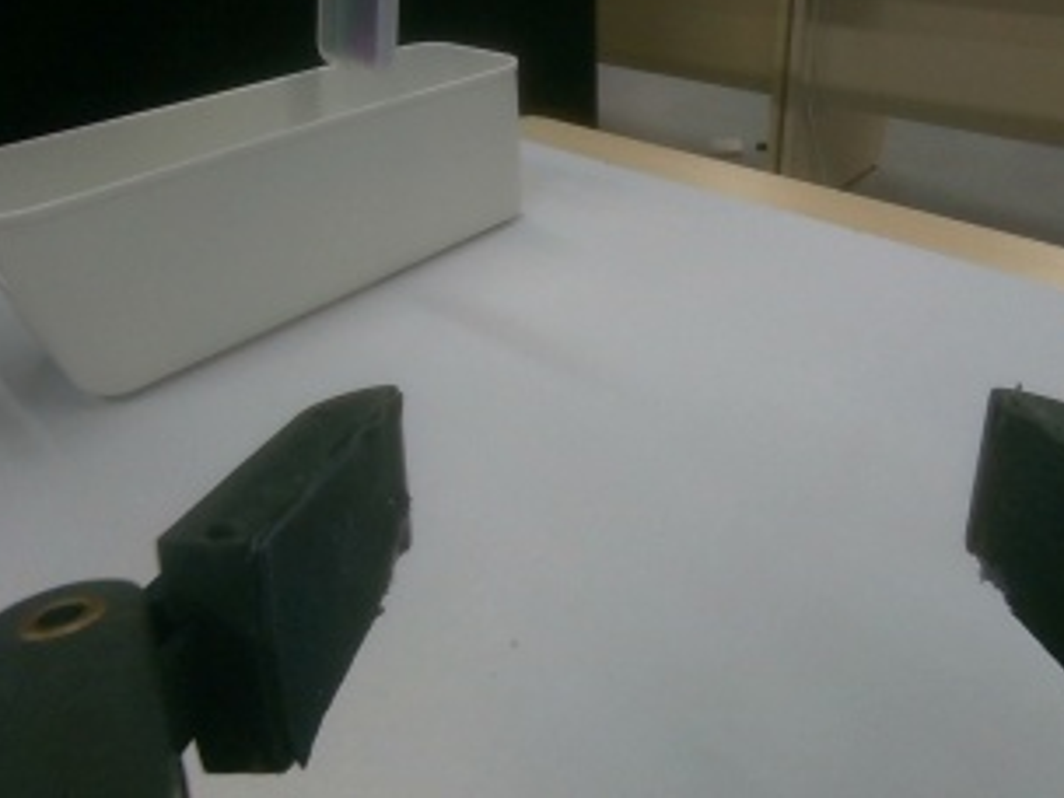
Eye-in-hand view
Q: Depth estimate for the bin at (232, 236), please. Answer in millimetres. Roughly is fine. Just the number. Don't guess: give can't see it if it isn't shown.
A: 348
